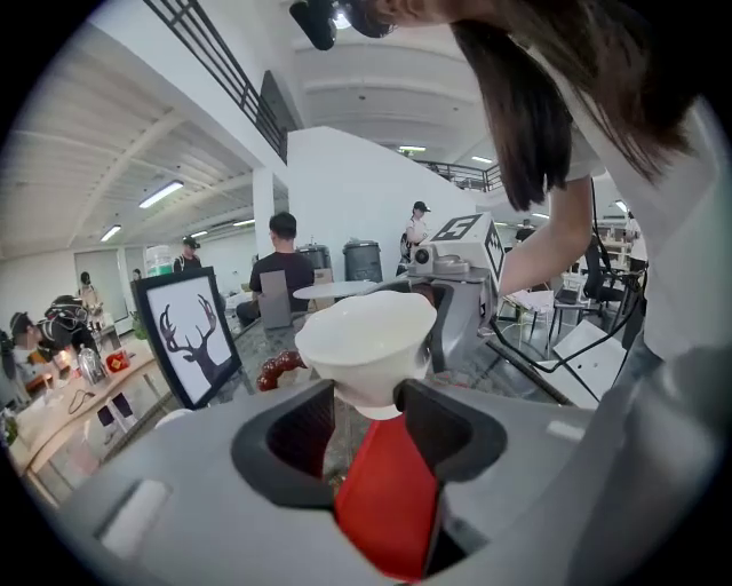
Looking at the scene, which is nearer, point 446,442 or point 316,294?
point 446,442

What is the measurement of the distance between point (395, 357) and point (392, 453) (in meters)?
0.129

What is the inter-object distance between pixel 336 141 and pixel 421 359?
152.69 inches

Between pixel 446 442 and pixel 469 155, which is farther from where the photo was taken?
pixel 469 155

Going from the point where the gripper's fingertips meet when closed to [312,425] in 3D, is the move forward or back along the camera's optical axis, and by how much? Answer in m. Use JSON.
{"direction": "back", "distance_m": 0.029}

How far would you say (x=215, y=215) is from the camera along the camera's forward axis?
354.9 centimetres

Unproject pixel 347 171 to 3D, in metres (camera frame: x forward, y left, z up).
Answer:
(2.720, 0.372, 2.229)

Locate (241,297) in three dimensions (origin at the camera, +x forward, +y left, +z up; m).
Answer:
(1.678, 1.404, -0.032)

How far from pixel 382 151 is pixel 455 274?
3686 millimetres

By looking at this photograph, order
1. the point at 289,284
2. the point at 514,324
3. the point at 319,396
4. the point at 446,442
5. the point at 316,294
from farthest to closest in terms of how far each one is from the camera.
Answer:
1. the point at 514,324
2. the point at 289,284
3. the point at 316,294
4. the point at 319,396
5. the point at 446,442

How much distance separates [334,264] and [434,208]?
2176mm

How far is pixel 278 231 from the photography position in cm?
107.1

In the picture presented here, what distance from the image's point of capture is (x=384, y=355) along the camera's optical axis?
9.9 centimetres

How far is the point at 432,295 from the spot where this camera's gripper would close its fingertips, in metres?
0.098

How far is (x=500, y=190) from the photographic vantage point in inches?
137.37

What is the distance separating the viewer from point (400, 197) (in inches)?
114.18

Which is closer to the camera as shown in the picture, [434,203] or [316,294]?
[316,294]

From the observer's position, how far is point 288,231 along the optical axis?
1.107 m

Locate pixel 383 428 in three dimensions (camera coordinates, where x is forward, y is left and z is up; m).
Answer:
(0.166, -0.018, -0.153)

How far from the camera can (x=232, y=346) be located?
0.278m

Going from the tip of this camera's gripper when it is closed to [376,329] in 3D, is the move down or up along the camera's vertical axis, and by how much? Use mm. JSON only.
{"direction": "up", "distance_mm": 30}

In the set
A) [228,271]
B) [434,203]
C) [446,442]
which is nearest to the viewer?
[446,442]

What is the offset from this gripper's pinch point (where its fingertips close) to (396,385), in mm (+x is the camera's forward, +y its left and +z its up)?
(-5, -11, -6)

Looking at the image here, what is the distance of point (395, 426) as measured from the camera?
167 mm

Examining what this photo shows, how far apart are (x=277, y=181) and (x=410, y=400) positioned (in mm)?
3497

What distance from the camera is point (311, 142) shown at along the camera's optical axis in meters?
2.546

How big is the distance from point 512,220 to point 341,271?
4.967m
